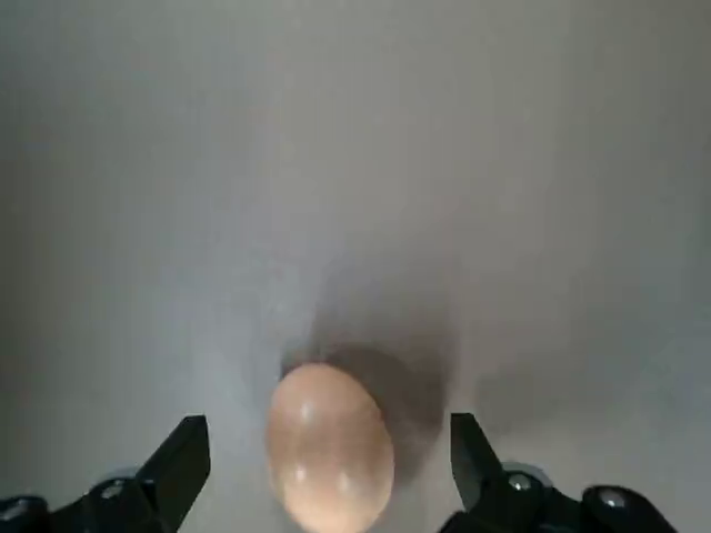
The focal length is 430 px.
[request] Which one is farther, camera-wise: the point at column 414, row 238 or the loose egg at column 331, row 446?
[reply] point at column 414, row 238
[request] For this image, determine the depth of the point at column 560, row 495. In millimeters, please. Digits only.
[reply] 99
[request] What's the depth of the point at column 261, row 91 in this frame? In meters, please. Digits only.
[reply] 0.172
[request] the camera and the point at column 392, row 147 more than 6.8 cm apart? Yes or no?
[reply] yes
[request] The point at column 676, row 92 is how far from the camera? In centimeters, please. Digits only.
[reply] 13.7
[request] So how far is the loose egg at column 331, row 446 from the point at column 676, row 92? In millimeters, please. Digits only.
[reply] 158
